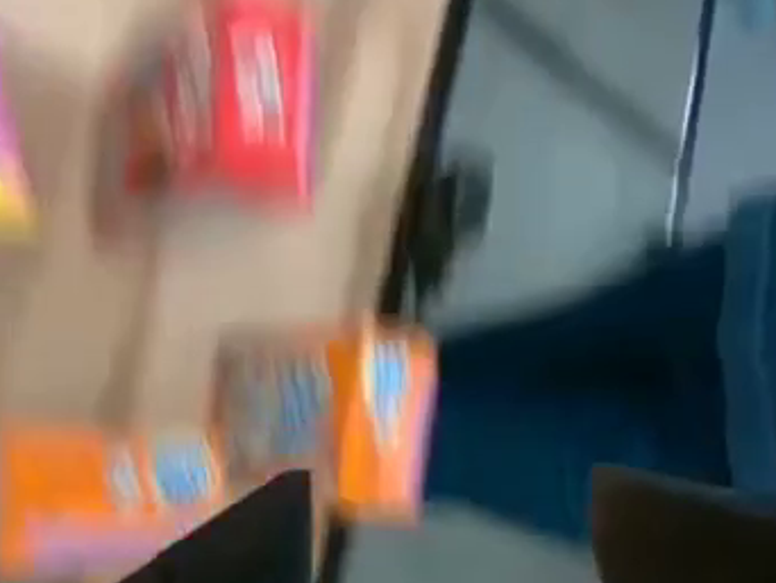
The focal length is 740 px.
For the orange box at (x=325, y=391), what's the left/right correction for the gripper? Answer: Left by 33 millimeters
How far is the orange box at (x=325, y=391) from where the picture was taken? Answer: 296 millimeters
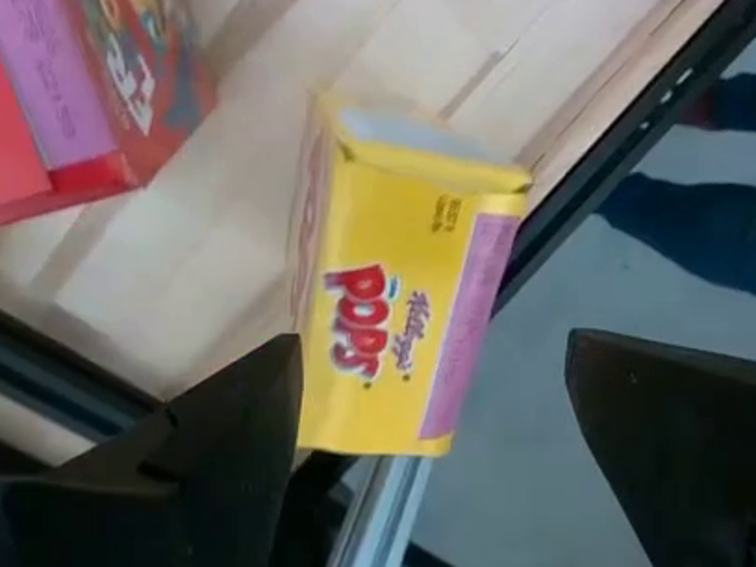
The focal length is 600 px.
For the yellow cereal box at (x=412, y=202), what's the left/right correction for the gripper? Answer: Left by 3 millimeters
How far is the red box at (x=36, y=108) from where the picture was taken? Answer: 100 millimeters
